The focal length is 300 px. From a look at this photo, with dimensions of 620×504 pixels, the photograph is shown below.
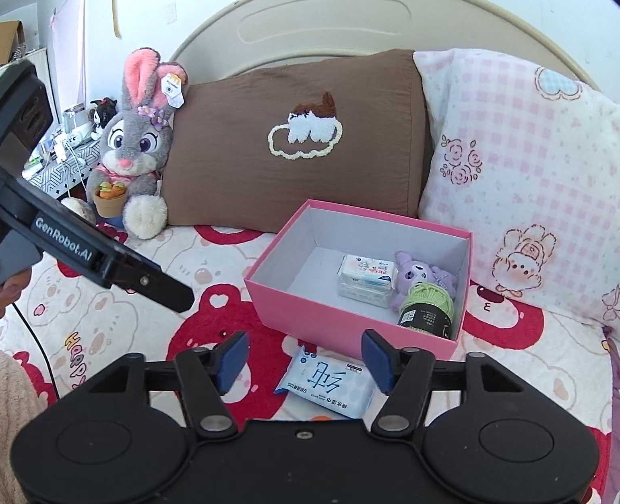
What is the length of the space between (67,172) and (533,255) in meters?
1.607

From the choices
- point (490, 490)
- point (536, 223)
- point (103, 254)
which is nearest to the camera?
point (490, 490)

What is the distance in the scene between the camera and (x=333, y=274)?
53.4cm

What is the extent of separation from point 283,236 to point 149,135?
47.8 centimetres

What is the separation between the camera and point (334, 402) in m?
0.348

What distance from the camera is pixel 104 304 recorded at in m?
0.533

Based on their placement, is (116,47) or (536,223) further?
(116,47)

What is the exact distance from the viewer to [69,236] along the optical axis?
10.3cm

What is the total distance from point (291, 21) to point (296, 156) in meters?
0.324

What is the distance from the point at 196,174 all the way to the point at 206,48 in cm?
37.6

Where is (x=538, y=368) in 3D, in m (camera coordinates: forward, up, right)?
(0.331, -0.169, 0.350)

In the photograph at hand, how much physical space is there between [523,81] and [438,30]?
18.1 cm

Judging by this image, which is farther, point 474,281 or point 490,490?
point 474,281

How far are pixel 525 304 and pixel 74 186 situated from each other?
163.2 cm

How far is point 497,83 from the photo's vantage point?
311mm

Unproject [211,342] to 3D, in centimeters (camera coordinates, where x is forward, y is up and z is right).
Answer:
(44.9, -14.4, -15.8)

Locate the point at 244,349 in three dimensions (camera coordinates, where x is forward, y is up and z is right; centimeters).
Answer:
(12.2, -4.2, -2.8)

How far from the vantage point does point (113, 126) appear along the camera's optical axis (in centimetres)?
59.1

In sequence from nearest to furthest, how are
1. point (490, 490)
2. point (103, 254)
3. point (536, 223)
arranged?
point (490, 490)
point (103, 254)
point (536, 223)

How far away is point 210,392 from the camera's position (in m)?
0.067

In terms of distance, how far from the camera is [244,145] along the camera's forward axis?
57.4 cm

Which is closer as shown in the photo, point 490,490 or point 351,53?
point 490,490

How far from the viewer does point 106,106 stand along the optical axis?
1141 mm
